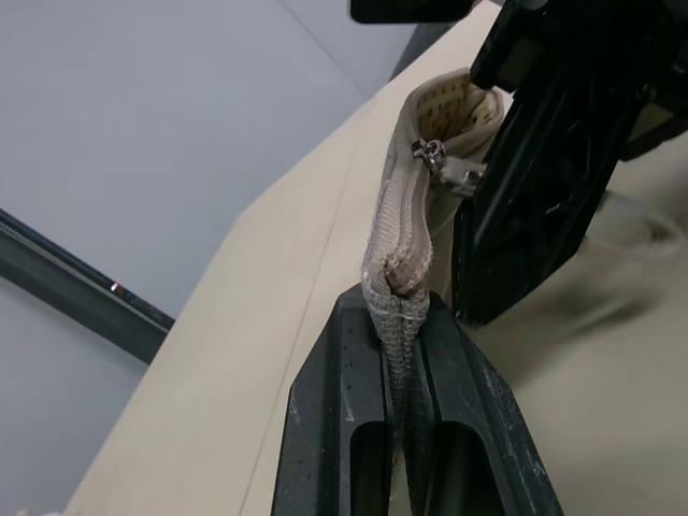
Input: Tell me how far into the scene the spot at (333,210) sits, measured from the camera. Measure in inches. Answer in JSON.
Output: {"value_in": 20.3}
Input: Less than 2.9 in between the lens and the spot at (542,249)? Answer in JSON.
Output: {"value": false}
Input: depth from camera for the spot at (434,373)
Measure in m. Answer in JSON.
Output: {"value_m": 0.065}
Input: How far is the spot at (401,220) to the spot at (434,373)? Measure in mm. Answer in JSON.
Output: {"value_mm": 30}
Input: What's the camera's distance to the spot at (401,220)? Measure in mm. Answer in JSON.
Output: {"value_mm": 81}
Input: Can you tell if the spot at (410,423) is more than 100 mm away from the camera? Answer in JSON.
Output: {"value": false}
